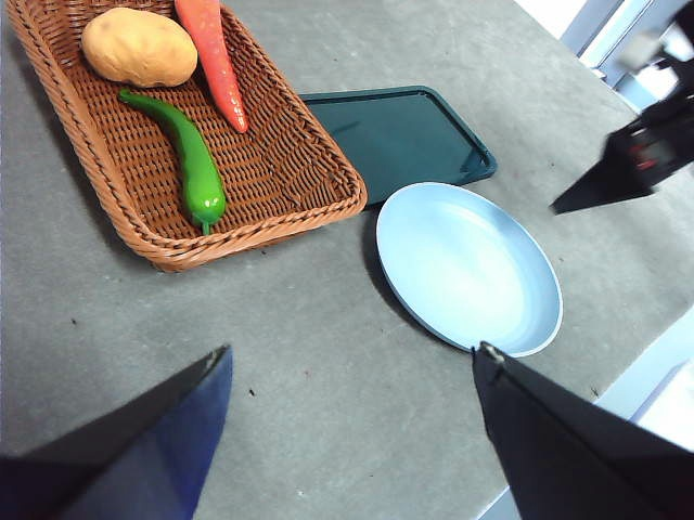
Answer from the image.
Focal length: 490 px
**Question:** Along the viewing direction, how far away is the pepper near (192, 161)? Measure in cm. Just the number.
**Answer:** 38.3

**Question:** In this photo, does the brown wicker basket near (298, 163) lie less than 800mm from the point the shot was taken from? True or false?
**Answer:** true

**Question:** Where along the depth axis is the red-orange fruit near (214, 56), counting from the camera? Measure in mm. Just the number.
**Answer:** 448

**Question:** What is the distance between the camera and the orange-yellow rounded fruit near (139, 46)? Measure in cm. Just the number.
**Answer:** 40.8

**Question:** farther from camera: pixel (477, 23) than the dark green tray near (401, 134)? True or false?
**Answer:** true

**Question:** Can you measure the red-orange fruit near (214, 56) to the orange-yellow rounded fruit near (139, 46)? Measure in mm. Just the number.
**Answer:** 65

